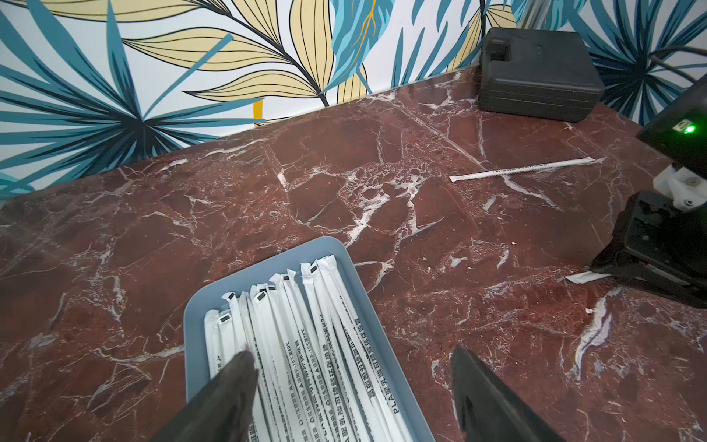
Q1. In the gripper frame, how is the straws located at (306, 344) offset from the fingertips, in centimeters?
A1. left by 5.1 centimeters; down by 14.6 centimeters; forward by 12.0 centimeters

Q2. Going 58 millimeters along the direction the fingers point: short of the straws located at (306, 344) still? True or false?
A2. true

